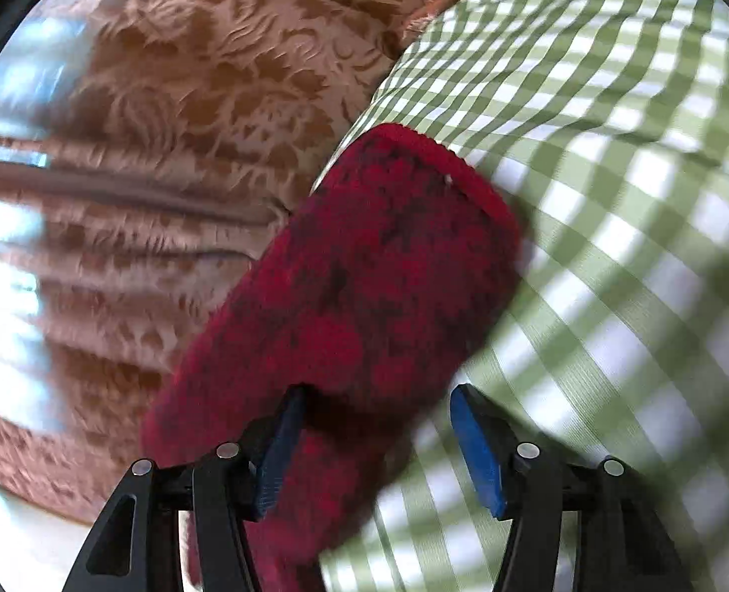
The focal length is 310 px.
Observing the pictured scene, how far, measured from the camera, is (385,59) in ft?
1.06

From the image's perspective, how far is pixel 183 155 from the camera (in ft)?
0.92

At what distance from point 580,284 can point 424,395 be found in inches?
2.94

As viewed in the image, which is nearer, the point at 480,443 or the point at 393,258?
the point at 480,443

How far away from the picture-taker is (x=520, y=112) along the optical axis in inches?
5.01

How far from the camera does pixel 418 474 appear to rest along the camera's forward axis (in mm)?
115

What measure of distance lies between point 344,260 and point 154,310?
1.501 ft

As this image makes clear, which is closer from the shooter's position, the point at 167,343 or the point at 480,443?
the point at 480,443

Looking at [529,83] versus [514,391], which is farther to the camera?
[529,83]

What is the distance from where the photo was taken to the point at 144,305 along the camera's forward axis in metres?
0.41

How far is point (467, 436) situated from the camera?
3.56 inches

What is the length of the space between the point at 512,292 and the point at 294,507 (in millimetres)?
140

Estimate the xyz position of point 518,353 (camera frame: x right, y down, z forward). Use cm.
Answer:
(5.5, 2.0, 10.0)

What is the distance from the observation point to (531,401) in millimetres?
89

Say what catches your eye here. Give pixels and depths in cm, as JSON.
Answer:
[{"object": "red sleeve", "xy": [378, 282], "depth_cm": 11.9}]

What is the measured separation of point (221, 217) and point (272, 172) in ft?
0.28

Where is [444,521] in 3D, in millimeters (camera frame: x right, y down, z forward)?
(31, 90, 96)

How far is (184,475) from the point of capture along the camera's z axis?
0.07 metres
